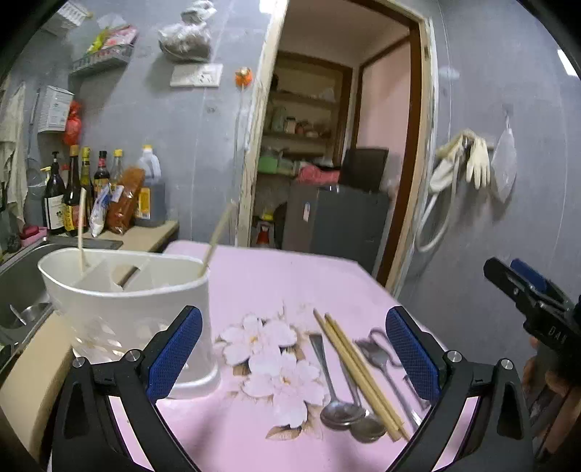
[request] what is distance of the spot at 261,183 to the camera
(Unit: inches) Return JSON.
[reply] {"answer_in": 76.9}
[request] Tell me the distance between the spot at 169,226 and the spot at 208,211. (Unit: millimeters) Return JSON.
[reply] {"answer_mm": 143}
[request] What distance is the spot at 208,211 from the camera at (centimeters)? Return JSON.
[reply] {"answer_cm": 69.9}
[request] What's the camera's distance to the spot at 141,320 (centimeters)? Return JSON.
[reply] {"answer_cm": 12.4}
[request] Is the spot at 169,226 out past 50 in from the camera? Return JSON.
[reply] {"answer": false}
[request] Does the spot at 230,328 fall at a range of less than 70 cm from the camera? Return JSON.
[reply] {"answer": true}
